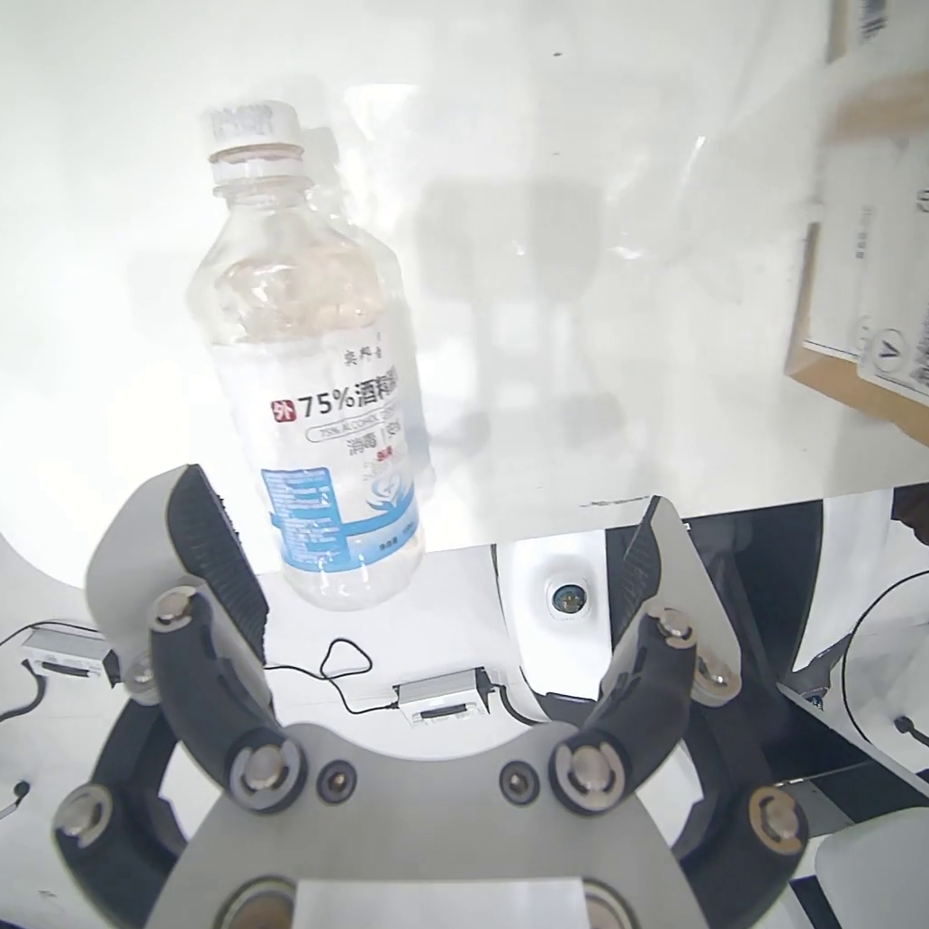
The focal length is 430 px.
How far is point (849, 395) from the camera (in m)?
0.16
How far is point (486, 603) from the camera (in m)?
1.13
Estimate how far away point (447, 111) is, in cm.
14.7
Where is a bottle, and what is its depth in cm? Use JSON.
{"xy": [286, 298], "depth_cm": 12.8}
